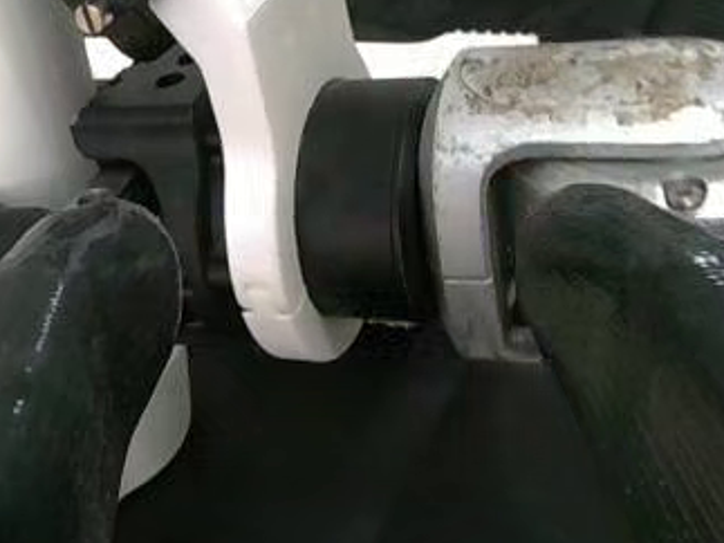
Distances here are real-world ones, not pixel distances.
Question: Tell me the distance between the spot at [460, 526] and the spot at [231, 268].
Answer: 8.5 centimeters

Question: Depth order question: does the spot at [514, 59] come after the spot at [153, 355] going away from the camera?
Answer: Yes.

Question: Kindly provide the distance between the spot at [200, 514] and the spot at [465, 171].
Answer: Close to 10.3 centimeters.

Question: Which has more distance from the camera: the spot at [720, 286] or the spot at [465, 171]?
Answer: It's the spot at [465, 171].

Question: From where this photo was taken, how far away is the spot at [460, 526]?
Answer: It's 20.2 centimeters away.

